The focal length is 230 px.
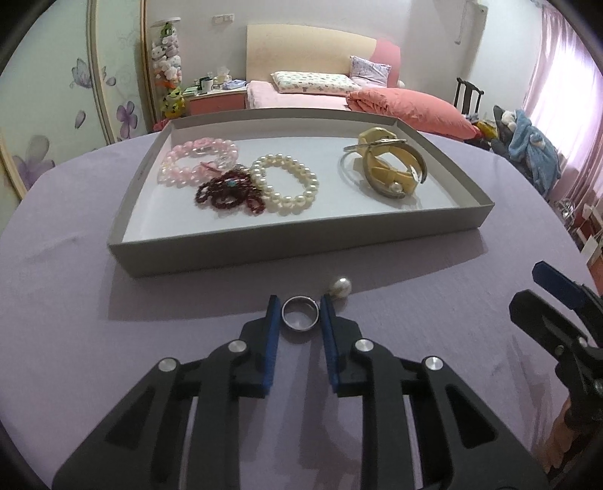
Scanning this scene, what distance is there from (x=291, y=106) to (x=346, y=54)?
1047 millimetres

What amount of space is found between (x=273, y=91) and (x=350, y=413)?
181.0 cm

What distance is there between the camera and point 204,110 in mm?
1478

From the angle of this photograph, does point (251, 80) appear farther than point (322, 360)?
Yes

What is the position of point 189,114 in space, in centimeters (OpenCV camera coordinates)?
(-89.3, -105.2, 149.2)

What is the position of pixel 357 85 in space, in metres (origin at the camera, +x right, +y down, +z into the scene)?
(0.462, -1.293, 1.502)

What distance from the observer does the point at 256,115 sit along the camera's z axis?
256 mm

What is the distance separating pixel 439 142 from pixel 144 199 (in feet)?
1.556

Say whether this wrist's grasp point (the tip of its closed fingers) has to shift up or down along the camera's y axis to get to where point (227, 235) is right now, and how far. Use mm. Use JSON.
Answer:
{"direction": "up", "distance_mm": 40}

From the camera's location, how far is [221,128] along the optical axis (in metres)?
0.250

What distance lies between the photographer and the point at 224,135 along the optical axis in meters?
0.251

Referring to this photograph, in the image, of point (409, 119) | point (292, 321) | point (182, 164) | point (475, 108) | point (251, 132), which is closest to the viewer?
point (292, 321)

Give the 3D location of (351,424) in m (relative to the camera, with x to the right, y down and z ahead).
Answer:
(0.026, 0.091, 0.089)

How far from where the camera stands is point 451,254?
0.169 m

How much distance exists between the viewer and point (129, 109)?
3.600 feet

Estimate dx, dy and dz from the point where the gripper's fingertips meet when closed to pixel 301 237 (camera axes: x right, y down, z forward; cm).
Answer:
(0.1, -3.9, 0.5)

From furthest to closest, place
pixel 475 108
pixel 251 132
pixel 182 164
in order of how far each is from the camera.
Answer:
pixel 475 108 → pixel 251 132 → pixel 182 164

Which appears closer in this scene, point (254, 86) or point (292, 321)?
point (292, 321)

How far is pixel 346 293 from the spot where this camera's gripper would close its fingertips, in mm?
28

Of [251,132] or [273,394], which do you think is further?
[251,132]

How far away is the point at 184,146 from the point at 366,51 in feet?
7.407

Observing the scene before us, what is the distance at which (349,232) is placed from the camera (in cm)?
14.2

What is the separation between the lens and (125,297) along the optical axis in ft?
0.391

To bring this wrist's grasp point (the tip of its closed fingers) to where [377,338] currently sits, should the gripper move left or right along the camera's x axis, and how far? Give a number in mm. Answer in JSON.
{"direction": "right", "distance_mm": 44}

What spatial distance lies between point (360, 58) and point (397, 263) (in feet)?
7.527

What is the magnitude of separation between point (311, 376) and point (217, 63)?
2.210 m

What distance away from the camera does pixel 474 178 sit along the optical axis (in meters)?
0.281
